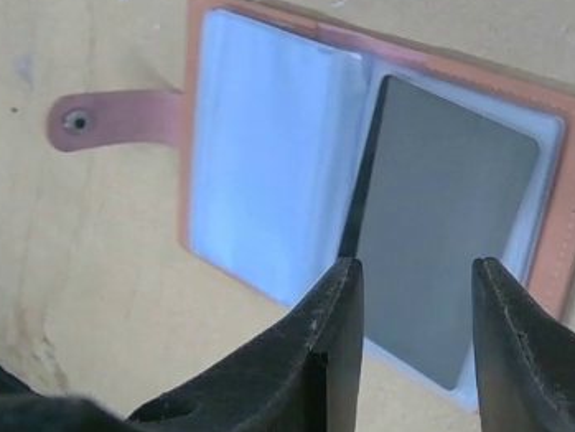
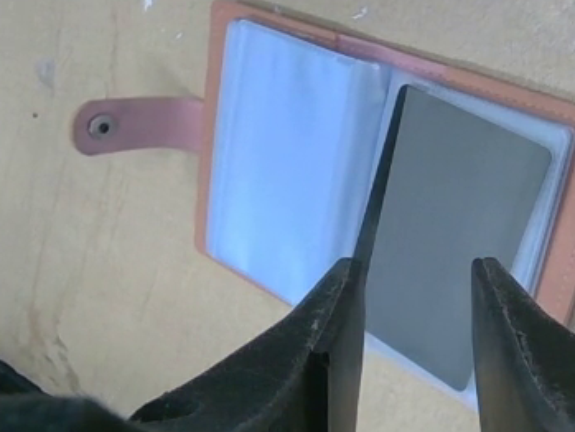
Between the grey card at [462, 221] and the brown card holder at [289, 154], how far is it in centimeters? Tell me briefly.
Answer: I'd say 7.1 cm.
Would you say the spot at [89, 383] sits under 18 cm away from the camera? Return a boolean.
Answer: False
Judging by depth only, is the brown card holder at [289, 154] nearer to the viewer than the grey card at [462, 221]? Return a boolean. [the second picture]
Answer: False
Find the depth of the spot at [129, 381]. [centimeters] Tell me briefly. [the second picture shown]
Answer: It's roughly 37.4 cm from the lens.
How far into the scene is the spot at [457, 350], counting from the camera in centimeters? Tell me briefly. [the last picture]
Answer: Close to 22.6 cm.
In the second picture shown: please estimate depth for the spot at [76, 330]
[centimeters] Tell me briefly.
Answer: The camera is 39.5 cm from the spot at [76, 330].
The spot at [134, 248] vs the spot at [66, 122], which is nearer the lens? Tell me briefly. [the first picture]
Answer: It looks like the spot at [66, 122] is nearer.
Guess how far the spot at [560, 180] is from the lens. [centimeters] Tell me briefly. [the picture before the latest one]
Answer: Its depth is about 18.8 cm.
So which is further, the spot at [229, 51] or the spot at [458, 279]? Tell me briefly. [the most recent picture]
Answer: Probably the spot at [229, 51].
